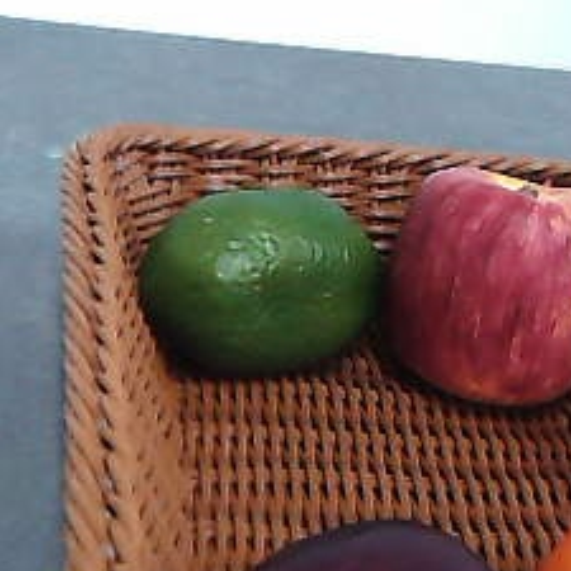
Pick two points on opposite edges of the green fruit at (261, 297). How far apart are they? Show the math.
Actual size: about 5.6 cm
Edges: (261, 191), (261, 374)
Apparent size = 374 - 191 = 183 px
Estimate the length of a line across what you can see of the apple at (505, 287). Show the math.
Actual size: about 6.8 cm
Edges: (482, 402), (527, 181)
Apparent size = sqrt((527 - 482)^2 + (402 - 181)^2) = 226 px
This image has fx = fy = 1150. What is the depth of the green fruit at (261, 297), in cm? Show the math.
Distance from the camera = focal length * actual size / apparent size = 1150 * 5.6 / 183 = 35.2 cm
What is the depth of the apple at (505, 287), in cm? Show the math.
Distance from the camera = focal length * actual size / apparent size = 1150 * 6.8 / 226 = 34.6 cm
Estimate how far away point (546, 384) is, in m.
0.347
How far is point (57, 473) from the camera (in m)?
0.337
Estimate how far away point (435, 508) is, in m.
0.326
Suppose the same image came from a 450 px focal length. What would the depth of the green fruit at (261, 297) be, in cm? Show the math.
Distance from the camera = focal length * actual size / apparent size = 450 * 5.6 / 183 = 13.8 cm
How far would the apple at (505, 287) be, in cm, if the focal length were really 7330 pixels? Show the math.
Distance from the camera = focal length * actual size / apparent size = 7330 * 6.8 / 226 = 220.5 cm
